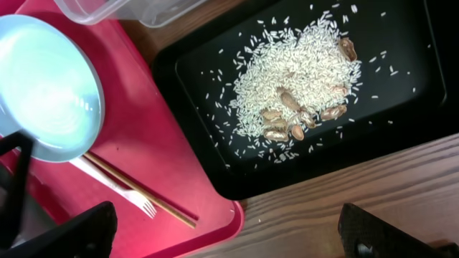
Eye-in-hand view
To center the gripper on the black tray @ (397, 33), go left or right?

Right.

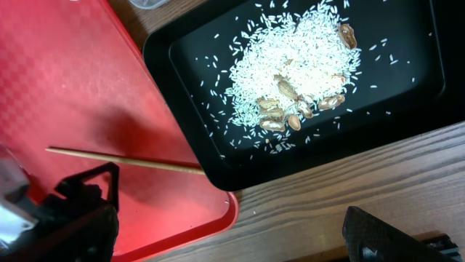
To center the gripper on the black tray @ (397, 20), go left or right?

Right.

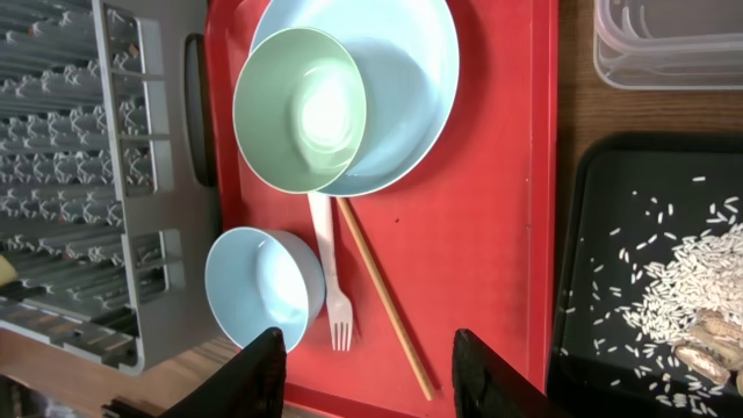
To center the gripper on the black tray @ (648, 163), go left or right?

Right.

